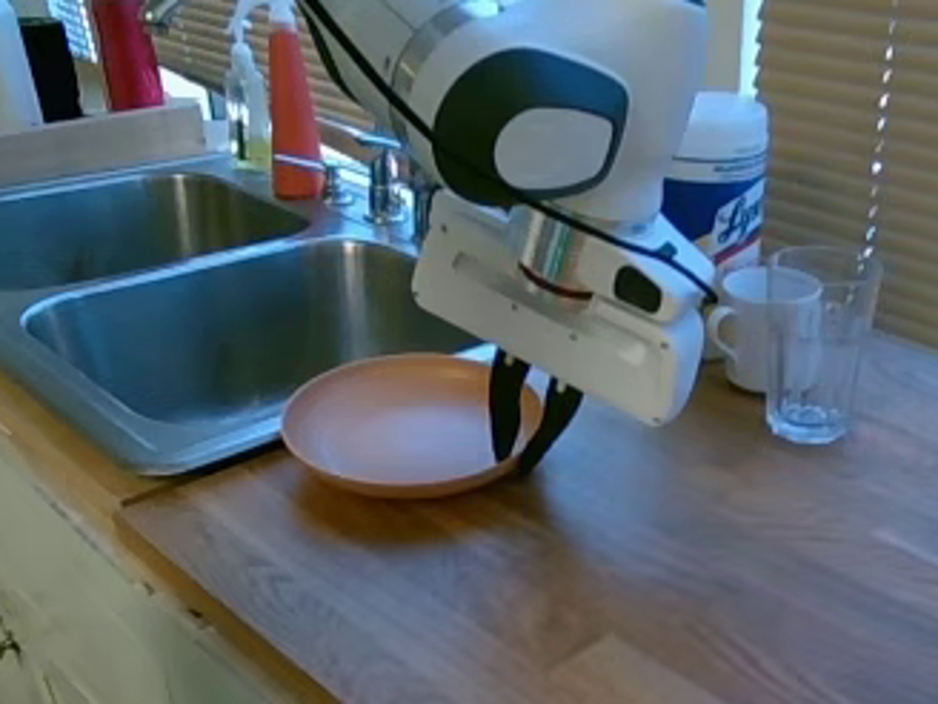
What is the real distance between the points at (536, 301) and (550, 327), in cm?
1.9
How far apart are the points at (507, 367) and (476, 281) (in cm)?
6.2
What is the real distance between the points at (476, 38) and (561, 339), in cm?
21.3
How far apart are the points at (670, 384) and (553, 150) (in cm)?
17.3
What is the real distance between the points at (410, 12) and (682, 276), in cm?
20.7
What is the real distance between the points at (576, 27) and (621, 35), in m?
0.026
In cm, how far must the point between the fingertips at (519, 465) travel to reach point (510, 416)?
4.6
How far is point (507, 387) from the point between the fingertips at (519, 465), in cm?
6.7
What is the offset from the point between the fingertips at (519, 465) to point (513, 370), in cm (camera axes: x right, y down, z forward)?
0.1, -6.1, -5.3
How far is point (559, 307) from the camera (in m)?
0.712
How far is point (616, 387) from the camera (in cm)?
71.8
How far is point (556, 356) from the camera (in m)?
0.727
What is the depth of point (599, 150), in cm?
58.9
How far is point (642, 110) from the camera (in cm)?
60.6
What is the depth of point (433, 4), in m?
0.568
